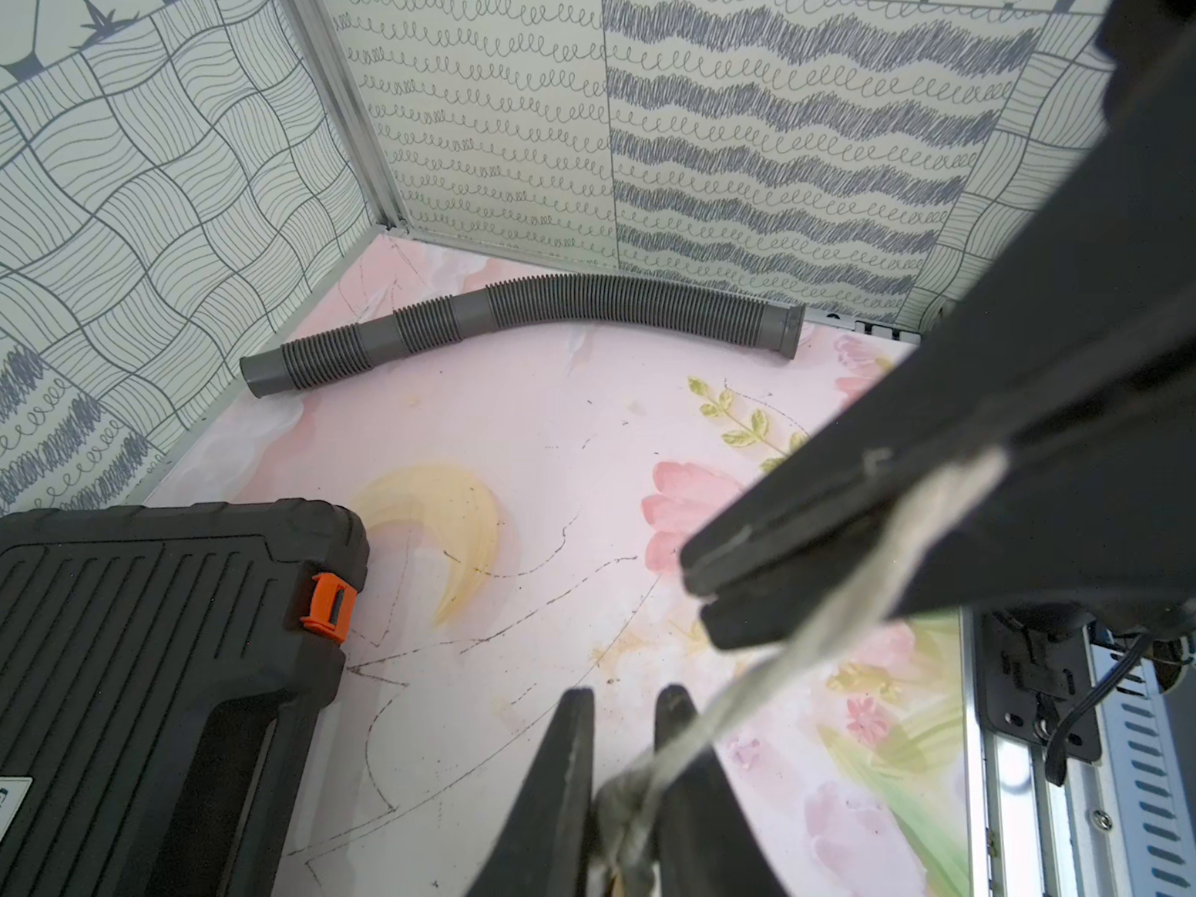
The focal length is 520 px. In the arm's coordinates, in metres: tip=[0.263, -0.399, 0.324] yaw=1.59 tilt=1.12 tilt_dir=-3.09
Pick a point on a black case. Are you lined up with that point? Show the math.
Black case: pixel (112, 663)
Going straight down, the gripper lands at: (665, 808)
Error right in the image: about -0.347 m
Error up in the image: about 0.071 m
Image right, in the arm's axes = (cos(yaw), sin(yaw)) = (cos(1.59), sin(1.59)) = (-0.019, 1.000)
Image up, in the arm's axes = (-sin(yaw), cos(yaw)) = (-1.000, -0.019)
Move = error right * image right + error up * image up = -0.347 * (-0.019, 1.000) + 0.071 * (-1.000, -0.019) = (-0.064, -0.348) m
Goal = tip + move = (0.263, -0.399) + (-0.064, -0.348) = (0.199, -0.747) m
Distance to move = sqrt((-0.064)^2 + (-0.348)^2) = 0.354 m
Lined up (within 0.02 m)? 0.354 >= 0.02, so no
